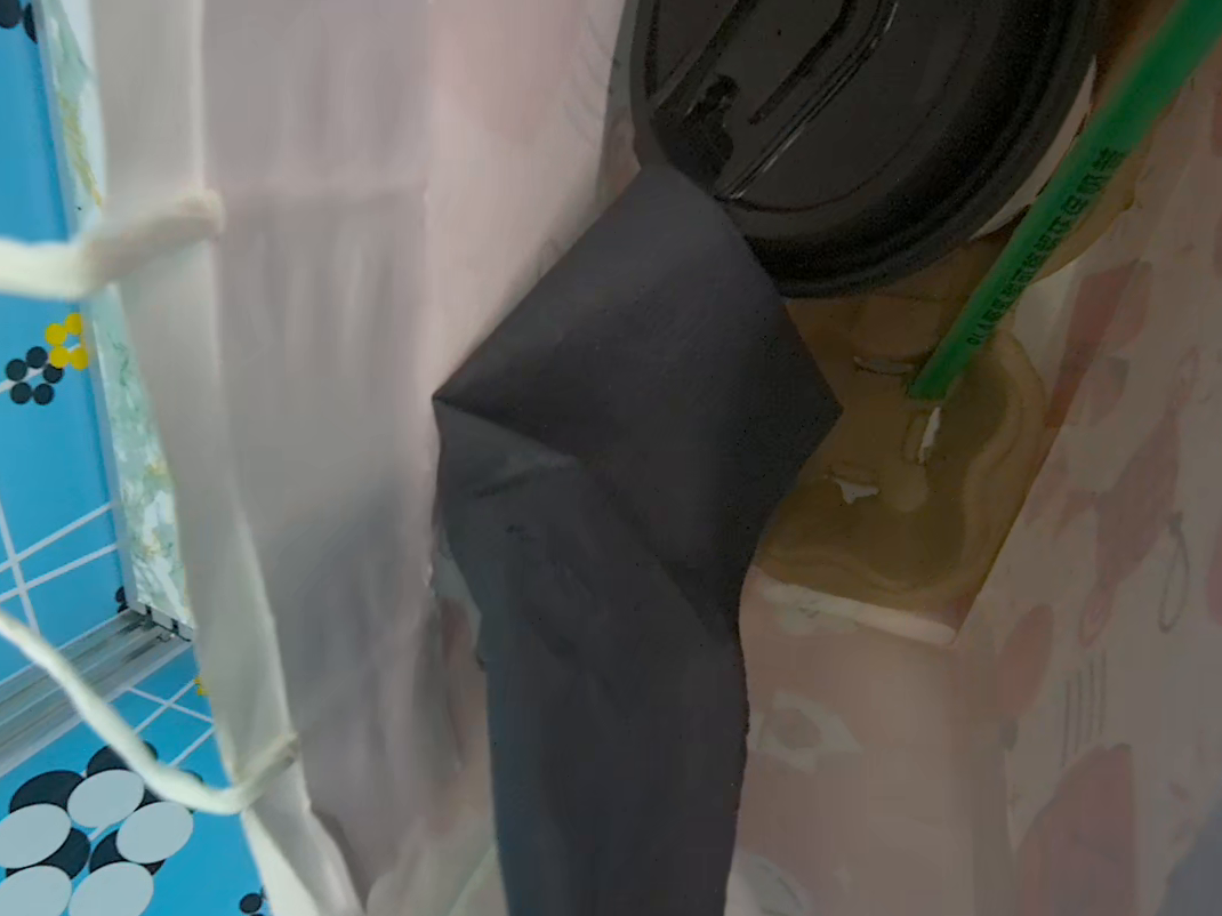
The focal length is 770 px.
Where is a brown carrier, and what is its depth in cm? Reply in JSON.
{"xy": [914, 498], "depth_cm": 28.9}
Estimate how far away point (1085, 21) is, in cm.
12.1
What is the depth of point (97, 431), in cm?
55.2
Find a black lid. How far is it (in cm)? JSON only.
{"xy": [853, 79], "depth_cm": 13.2}
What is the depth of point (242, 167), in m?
0.08
